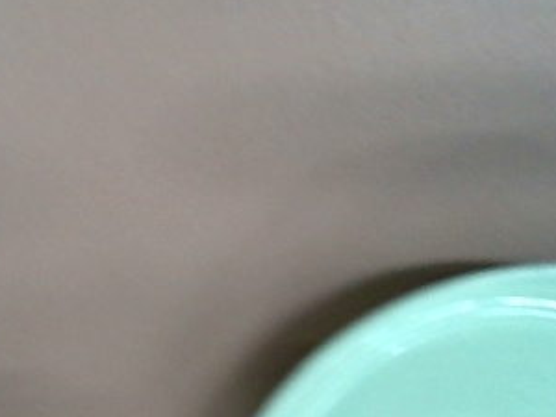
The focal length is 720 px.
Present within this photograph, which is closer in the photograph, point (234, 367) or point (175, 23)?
point (175, 23)

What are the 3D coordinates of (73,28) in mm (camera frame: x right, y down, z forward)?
(-60, -52, 210)

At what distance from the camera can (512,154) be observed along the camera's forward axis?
242mm

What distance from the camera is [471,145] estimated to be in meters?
0.239

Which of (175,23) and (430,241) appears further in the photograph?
(430,241)

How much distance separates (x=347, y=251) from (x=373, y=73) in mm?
55

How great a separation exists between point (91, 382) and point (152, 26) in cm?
11.6

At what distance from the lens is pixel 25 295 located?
223 mm

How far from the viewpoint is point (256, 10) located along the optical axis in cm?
21.9

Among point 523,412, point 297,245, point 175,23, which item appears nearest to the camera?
point 175,23

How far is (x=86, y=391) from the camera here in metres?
0.233

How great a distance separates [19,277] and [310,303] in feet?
0.313

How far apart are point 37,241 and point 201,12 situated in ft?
0.280

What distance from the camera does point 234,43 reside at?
0.719ft

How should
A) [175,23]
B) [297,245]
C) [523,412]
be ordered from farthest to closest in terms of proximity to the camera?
[523,412] → [297,245] → [175,23]

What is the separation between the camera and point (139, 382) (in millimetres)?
235

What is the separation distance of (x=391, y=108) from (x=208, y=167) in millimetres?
59

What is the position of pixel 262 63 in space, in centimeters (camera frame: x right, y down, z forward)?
(-0.5, -4.3, 22.2)

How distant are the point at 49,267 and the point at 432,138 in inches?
4.99

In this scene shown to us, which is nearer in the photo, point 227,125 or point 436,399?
point 227,125

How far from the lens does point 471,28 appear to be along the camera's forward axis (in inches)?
9.11

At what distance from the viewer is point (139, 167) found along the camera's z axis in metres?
0.221

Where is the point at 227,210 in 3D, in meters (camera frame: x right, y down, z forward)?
(-0.016, 0.001, 0.229)
